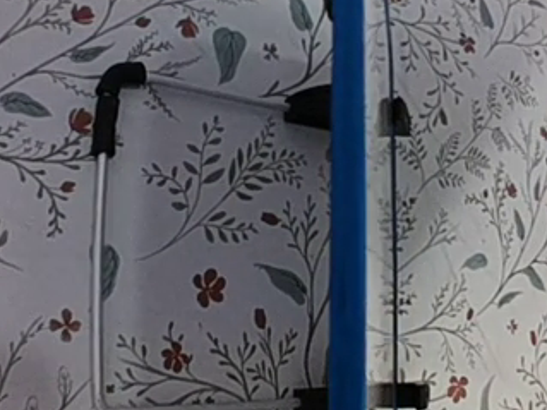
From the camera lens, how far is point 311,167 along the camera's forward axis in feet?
1.014

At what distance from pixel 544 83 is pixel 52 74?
1.309ft

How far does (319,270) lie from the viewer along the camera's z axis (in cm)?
29.7

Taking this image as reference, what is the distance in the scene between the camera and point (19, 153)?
0.759ft

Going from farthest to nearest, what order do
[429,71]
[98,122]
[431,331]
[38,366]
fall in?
[429,71] > [431,331] > [98,122] > [38,366]

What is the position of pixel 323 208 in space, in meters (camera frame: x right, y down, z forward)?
(0.026, 0.002, 0.307)

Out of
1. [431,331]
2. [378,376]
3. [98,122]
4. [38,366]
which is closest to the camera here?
[38,366]

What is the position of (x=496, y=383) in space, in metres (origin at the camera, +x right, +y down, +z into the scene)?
(0.140, 0.118, 0.347)

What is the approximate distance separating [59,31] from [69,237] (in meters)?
0.094

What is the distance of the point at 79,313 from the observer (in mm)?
231

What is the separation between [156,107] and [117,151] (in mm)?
30

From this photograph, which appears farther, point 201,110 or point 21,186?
point 201,110

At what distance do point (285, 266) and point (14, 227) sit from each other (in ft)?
0.425

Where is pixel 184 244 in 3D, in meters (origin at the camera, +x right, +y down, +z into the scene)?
(-0.040, 0.018, 0.263)

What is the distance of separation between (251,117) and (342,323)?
21.9cm

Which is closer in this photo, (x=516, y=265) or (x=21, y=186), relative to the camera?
(x=21, y=186)

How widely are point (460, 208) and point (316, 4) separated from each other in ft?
0.521

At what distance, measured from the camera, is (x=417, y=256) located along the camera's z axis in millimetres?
334

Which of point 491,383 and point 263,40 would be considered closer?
point 263,40

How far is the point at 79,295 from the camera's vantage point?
0.233m

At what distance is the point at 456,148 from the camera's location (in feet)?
1.230

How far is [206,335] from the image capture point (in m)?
0.258

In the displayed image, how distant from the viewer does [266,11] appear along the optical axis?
31.5cm
